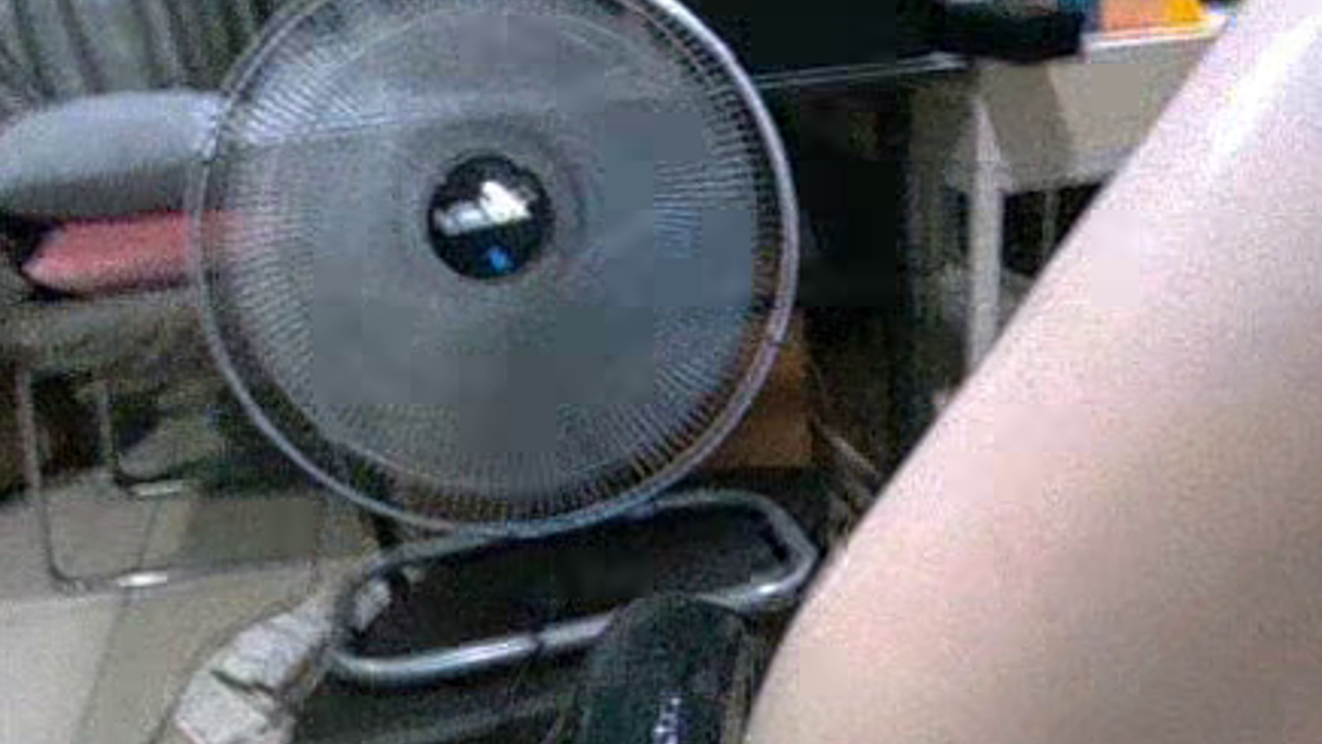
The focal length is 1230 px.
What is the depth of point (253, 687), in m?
1.33
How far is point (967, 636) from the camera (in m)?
0.06
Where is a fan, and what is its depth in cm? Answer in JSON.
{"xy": [496, 214], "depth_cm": 85.6}
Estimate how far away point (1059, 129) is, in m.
1.15
